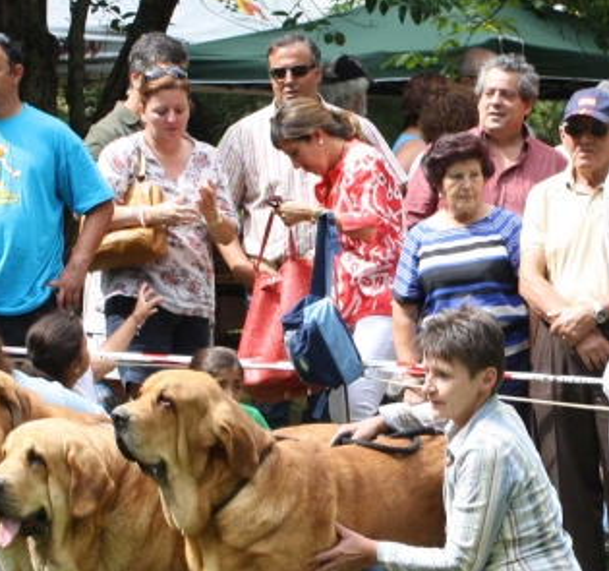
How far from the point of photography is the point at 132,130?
31.8 feet

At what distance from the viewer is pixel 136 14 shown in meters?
12.5

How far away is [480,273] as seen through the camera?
777 centimetres

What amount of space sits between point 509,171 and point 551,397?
3.85 ft

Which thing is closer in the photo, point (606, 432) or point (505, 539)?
point (505, 539)

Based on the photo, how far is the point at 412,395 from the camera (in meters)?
7.48

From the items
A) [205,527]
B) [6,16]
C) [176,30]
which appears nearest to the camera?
[205,527]

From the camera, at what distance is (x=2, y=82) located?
27.1 feet

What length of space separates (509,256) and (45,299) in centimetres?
201

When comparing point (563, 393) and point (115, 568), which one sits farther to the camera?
point (563, 393)

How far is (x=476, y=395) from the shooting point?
5546mm

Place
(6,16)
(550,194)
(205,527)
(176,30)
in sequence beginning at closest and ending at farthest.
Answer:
(205,527), (550,194), (6,16), (176,30)

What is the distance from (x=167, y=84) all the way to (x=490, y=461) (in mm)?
3667

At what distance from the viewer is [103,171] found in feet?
28.8

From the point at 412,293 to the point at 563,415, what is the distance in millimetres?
818

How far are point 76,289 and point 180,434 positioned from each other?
297 cm

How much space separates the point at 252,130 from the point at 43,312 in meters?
1.51

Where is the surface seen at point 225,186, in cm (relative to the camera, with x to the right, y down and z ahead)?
(-37, -46, 886)

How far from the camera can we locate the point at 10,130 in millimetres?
8281

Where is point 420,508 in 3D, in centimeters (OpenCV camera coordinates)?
(36, 70, 588)

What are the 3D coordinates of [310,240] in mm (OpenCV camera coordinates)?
(26, -198, 8355)

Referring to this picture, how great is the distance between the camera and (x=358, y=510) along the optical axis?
569 centimetres

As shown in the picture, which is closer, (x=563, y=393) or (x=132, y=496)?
(x=132, y=496)
